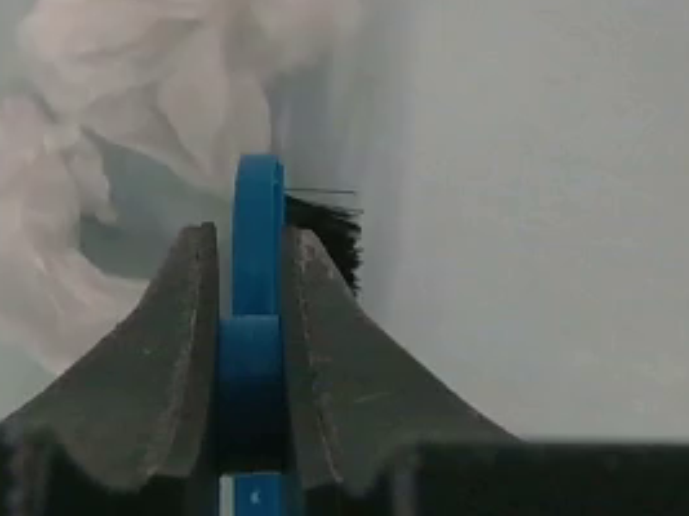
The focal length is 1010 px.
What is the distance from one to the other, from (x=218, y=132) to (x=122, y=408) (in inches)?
7.24

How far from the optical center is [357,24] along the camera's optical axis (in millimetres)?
259

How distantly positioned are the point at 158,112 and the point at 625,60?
120mm

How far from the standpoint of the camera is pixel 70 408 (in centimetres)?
8.5

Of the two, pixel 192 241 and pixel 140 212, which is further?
pixel 140 212

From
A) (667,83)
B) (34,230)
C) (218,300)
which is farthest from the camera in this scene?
(34,230)

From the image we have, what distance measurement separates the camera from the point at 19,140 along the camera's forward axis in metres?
0.271

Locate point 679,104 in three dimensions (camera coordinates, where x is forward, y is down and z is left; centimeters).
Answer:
(24.8, -3.7, -8.1)

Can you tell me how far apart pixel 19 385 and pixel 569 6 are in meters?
0.173

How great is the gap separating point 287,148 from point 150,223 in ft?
0.136

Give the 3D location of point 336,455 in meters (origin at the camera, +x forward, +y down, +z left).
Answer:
(0.076, 0.014, 0.001)

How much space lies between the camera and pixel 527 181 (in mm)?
252

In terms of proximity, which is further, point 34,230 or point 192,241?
point 34,230

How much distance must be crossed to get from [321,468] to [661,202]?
19.3 centimetres

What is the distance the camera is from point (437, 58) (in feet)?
0.840

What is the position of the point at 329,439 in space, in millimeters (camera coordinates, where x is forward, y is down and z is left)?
(80, 14, 1)

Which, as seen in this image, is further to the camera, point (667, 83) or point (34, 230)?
point (34, 230)

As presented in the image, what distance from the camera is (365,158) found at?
10.14 inches

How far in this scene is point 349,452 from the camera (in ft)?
0.247

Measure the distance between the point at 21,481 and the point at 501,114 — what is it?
0.735 feet

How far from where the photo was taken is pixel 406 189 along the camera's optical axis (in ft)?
0.840

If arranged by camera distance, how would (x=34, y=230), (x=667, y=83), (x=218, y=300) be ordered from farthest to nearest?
(x=34, y=230), (x=667, y=83), (x=218, y=300)

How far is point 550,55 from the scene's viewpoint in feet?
0.828
